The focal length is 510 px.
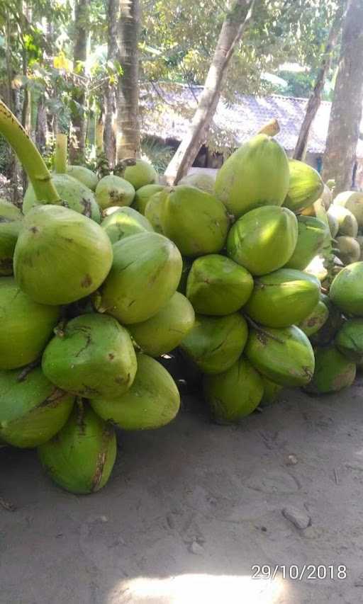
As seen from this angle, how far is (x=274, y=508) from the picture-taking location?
1805 millimetres

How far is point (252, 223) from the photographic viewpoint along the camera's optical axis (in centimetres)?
201

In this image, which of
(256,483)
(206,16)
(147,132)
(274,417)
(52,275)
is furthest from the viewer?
(147,132)

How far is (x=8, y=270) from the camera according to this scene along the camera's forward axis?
1658 mm

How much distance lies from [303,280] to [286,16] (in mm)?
7127

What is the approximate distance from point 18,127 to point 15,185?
2.84 m

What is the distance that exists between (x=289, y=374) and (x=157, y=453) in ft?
2.03

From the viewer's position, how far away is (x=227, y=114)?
60.3ft

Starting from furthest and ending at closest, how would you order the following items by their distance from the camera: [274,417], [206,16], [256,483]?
[206,16]
[274,417]
[256,483]

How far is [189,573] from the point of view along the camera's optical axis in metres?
1.47

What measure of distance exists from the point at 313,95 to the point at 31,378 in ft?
20.7

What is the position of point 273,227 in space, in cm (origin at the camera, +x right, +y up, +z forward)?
(35, 29, 195)

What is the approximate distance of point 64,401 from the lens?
1642 mm

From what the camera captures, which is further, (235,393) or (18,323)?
(235,393)

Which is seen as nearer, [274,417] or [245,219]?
[245,219]

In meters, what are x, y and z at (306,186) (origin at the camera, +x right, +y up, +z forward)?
(0.58, 0.53, 2.33)

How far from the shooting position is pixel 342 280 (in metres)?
2.54

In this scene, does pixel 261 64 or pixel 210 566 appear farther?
pixel 261 64

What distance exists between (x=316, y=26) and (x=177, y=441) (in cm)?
905

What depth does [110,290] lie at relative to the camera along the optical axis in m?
1.58

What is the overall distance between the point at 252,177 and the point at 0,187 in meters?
7.96

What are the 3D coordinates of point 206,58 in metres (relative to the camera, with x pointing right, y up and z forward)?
(0.62, 5.99, 12.47)

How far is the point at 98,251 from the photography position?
146 cm
